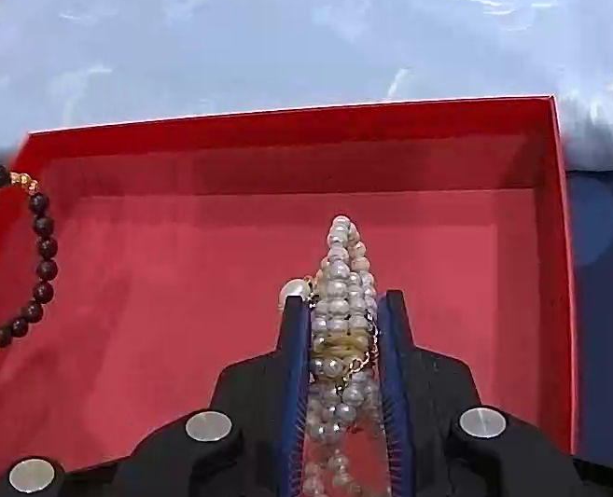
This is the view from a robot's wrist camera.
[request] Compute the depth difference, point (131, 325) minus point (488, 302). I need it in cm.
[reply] 4.0 centimetres.
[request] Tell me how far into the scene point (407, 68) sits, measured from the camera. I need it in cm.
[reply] 23.0 centimetres.
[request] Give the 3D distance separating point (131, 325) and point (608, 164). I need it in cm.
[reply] 20.7 centimetres.
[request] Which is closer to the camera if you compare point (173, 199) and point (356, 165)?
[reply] Point (356, 165).
